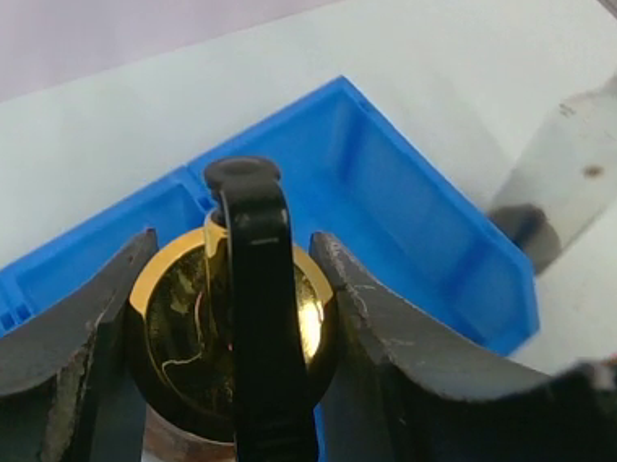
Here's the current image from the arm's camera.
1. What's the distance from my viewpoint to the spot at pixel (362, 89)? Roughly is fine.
648mm.
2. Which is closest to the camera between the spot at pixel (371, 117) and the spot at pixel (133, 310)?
The spot at pixel (133, 310).
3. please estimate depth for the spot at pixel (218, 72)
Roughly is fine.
643mm.
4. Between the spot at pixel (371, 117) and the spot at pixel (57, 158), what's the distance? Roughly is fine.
300mm.
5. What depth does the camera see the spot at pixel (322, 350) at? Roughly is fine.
84mm.
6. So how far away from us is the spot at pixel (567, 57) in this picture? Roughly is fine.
692mm.
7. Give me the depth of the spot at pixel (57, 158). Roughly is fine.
580mm.
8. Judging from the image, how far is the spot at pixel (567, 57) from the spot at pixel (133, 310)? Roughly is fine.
696mm.
